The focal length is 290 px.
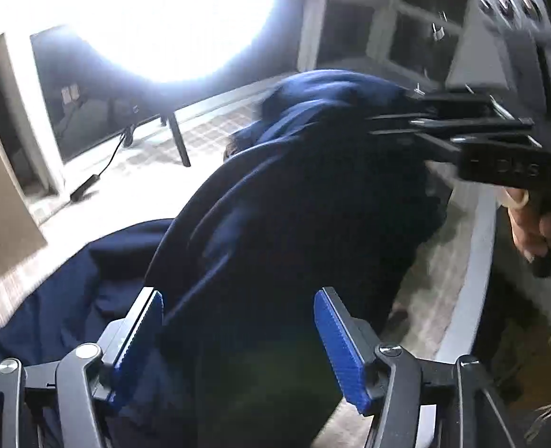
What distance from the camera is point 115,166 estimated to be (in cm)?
48.4

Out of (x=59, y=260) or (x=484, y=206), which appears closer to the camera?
(x=59, y=260)

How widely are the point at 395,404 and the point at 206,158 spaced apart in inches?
20.92

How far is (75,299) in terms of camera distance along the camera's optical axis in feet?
0.89

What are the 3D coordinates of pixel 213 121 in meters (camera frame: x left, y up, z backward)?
(0.138, 0.231, -0.621)

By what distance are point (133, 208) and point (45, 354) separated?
27.0 cm

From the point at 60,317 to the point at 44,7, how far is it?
1.382 feet

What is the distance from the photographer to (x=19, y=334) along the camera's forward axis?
0.21 metres

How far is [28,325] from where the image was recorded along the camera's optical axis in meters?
0.23

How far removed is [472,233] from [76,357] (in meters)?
0.65

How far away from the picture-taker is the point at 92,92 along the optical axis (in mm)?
418

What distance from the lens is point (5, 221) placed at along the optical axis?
0.30m

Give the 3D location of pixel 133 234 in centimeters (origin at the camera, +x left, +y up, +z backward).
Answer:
(18.2, -1.5, -34.5)

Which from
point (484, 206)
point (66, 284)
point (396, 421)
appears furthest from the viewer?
point (484, 206)

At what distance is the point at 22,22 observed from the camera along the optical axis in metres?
0.21

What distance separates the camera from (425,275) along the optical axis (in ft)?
1.40

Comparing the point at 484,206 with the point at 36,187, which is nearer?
the point at 36,187

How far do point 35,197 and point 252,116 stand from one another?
503 millimetres

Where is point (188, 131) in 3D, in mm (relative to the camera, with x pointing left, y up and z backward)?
(184, 199, -585)

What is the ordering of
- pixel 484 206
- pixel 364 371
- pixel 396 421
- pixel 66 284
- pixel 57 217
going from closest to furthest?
pixel 396 421
pixel 364 371
pixel 66 284
pixel 57 217
pixel 484 206

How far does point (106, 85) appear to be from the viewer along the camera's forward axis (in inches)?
16.94

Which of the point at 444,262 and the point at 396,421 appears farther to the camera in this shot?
the point at 444,262

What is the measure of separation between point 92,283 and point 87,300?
2.5 cm
